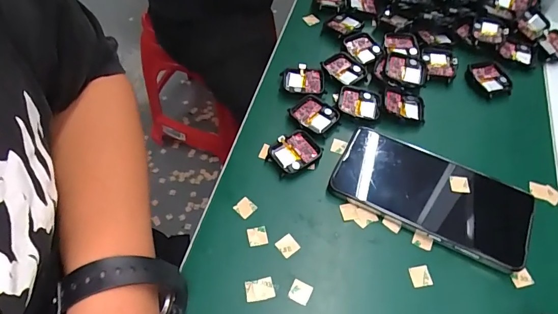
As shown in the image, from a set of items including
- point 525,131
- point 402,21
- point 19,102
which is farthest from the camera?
point 402,21

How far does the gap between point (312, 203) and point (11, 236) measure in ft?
0.719

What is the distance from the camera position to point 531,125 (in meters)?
0.409

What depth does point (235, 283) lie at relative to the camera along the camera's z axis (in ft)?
0.995

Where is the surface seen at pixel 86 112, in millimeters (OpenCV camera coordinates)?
(-147, -34, 298)

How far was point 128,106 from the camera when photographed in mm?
320

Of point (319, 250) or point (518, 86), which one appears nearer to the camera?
point (319, 250)

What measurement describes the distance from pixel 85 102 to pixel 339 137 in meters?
0.225

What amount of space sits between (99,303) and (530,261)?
0.318 m

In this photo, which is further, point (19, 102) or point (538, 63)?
point (538, 63)

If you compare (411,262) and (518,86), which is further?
(518,86)

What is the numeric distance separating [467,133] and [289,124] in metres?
0.192

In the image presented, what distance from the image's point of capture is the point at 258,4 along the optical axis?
0.768 metres

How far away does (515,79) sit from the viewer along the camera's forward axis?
42.1 centimetres

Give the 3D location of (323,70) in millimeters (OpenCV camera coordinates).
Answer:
(47, -93, 418)

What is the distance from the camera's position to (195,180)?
3.830 ft

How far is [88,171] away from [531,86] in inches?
17.38

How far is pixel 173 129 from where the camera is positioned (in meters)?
1.113

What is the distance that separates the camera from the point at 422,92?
1.338 feet

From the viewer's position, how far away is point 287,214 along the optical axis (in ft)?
1.095

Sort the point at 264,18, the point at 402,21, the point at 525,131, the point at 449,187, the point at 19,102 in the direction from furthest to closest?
the point at 264,18 > the point at 402,21 > the point at 525,131 > the point at 449,187 > the point at 19,102

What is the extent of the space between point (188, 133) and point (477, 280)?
920mm

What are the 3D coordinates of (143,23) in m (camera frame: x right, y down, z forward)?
(-0.311, -0.305, 0.896)
